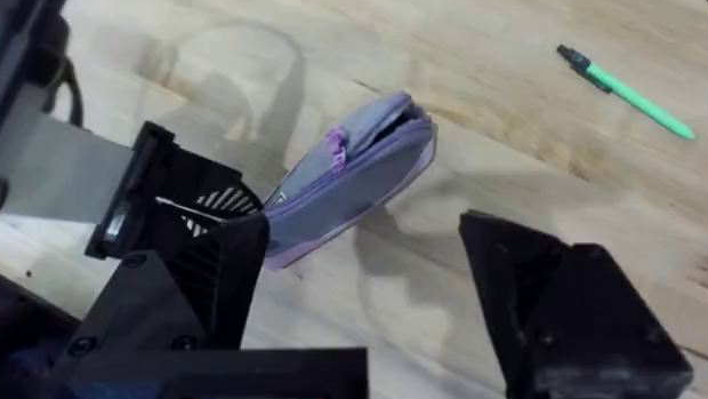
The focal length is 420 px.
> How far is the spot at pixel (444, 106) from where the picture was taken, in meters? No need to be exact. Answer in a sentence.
In camera coordinates, the spot at pixel (444, 106) has a depth of 0.42 meters.
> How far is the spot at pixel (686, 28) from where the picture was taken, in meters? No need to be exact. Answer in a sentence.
In camera coordinates, the spot at pixel (686, 28) has a depth of 0.38 meters.
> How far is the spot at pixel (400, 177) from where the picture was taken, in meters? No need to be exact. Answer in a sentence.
In camera coordinates, the spot at pixel (400, 177) has a depth of 0.39 meters.
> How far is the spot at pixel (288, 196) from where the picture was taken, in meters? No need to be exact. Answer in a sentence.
In camera coordinates, the spot at pixel (288, 196) has a depth of 0.36 meters.
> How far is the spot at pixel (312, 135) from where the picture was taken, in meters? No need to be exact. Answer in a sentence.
In camera coordinates, the spot at pixel (312, 135) has a depth of 0.44 meters.
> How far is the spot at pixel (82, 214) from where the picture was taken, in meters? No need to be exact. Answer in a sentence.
In camera coordinates, the spot at pixel (82, 214) has a depth of 0.27 meters.
